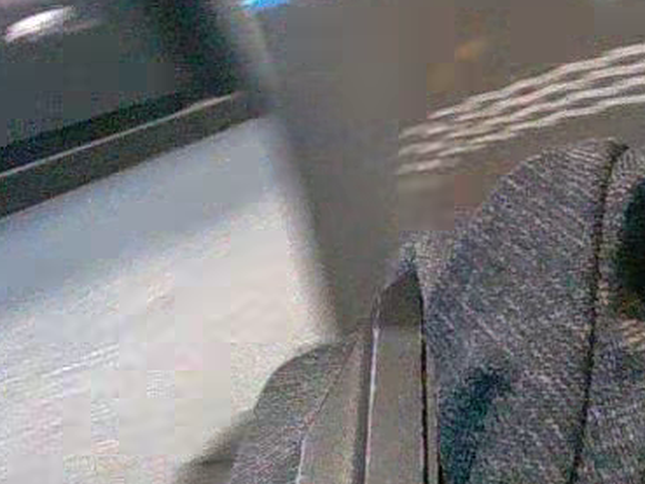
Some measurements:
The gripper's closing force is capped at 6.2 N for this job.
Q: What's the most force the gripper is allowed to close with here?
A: 6.2 N
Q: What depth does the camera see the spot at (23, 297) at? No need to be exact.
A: 474 mm.
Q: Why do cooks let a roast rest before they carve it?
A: Resting helps the meat hold on to its juices when it is sliced.
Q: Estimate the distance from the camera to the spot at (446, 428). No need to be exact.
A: 70 mm.
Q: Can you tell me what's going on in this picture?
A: It is a blurry close-up of dark, textured fabric around a narrow gripper finger, with a pale surface to the left and some wavy light lines behind.
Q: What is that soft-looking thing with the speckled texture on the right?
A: It looks like a piece of heathered fabric, probably a garment.
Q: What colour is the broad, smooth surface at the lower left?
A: Whitish, pale grey
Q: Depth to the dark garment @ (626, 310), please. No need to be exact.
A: 67 mm.
